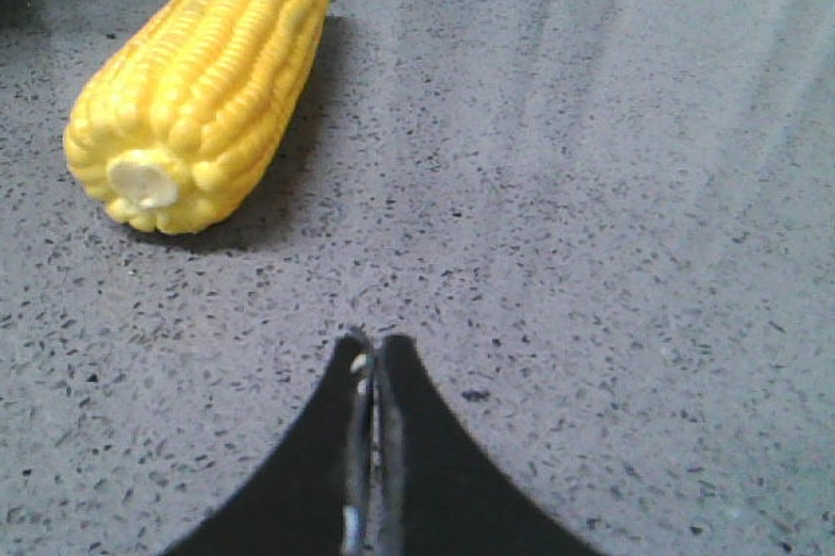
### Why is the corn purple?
The corn isn't purple; it's yellow.

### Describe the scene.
A yellow ear of corn lies on a grey speckled surface, toward the upper left. The dark tips of a gripper are at the bottom of the view, with nothing held between them. Part of a dark object shows in the top left corner.

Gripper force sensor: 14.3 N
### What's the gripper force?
14.3 N

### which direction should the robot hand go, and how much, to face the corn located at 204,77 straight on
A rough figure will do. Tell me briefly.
Roughly 4 cm to the left and 3 cm up.

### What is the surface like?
Grey with dark speckles

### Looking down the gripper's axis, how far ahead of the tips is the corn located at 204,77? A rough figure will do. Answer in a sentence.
It's 8 cm.

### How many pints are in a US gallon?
There are 8 US pints in a US gallon.

